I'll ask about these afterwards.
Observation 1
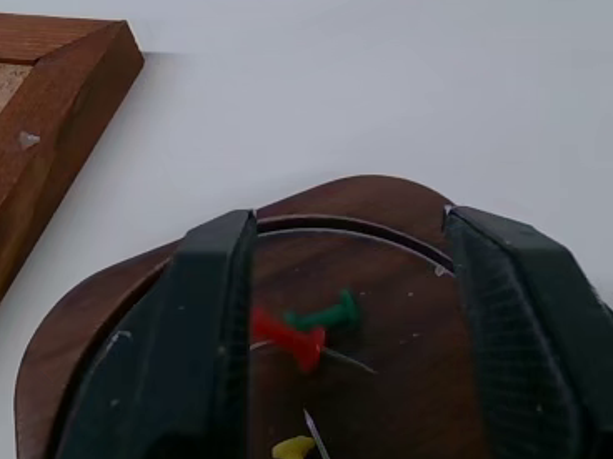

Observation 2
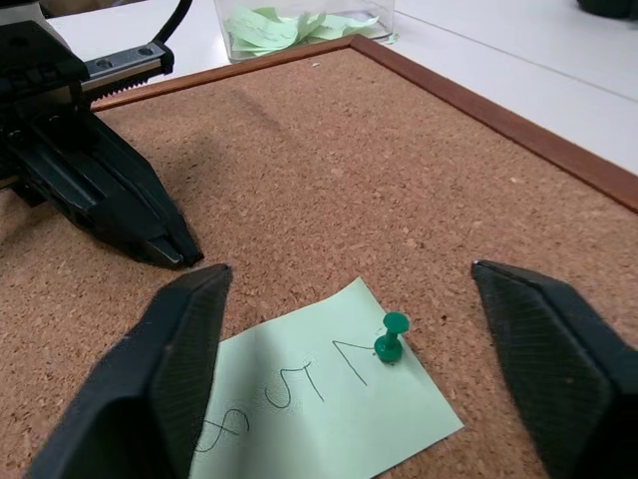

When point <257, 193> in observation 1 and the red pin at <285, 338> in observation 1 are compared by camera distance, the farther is point <257, 193> in observation 1.
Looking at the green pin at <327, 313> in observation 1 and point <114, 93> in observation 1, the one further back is point <114, 93> in observation 1.
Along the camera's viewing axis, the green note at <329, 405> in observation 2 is ten centimetres out.
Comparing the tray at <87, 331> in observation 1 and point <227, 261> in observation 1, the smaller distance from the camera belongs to point <227, 261> in observation 1.
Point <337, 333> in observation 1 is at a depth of twelve centimetres.
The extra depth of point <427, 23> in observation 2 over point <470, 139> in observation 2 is eighteen centimetres.
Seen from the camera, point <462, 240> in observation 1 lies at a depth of nine centimetres.
